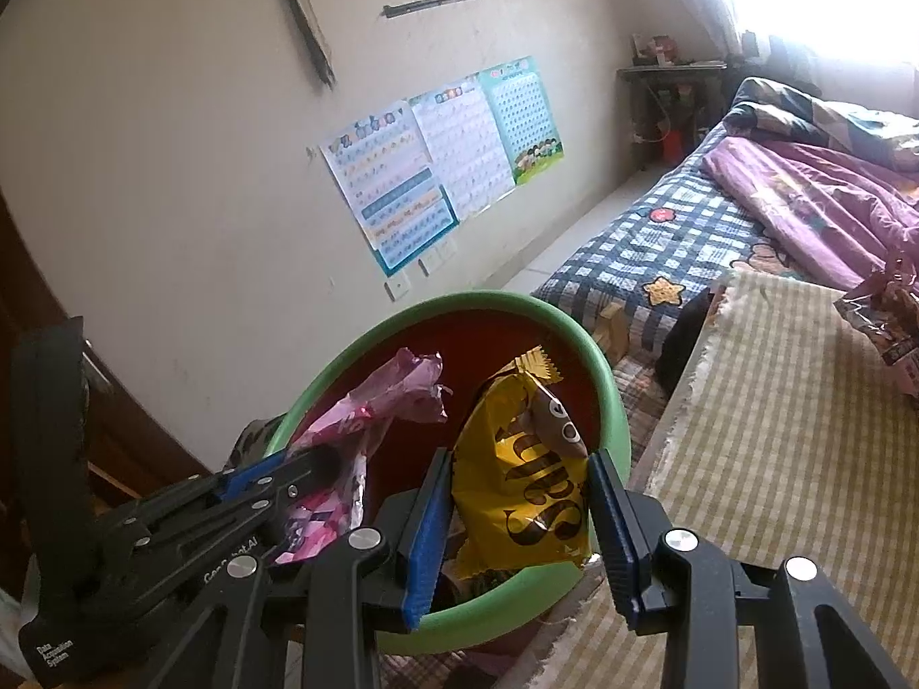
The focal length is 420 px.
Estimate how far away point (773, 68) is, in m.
1.648
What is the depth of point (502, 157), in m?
1.712
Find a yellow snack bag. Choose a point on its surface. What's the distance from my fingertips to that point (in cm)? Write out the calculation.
Where the fingertips would meet: at (523, 474), depth ≈ 12.9 cm
Yellow snack bag: at (520, 454), depth ≈ 11.8 cm
Ahead = object depth - fingertip depth = 11.8 - 12.9 = -1.1 cm
Right of the fingertips ≈ -0.1 cm
Down from the fingertips ≈ -0.9 cm
Straight-line distance = sqrt(ahead^2 + right^2 + down^2) = sqrt((-1.1)^2 + (-0.1)^2 + (-0.9)^2) = 1.4 cm
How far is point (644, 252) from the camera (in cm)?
95.4
